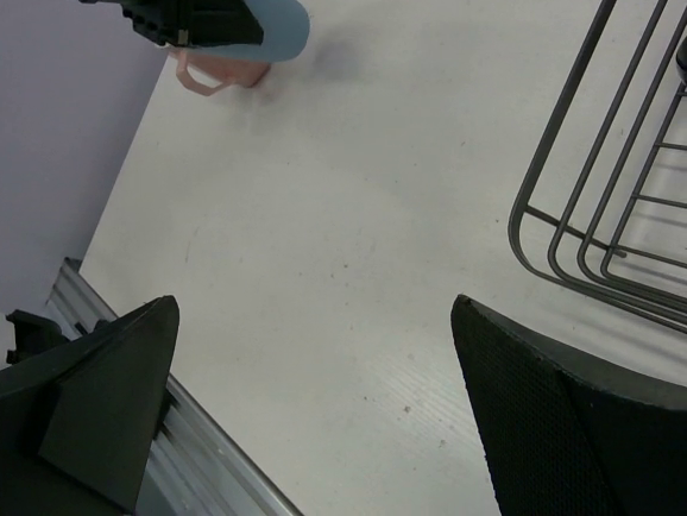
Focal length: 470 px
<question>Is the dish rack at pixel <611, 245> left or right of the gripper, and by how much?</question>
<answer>right by 17.1cm</answer>
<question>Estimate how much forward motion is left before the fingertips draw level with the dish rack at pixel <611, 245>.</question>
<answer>8.6cm</answer>
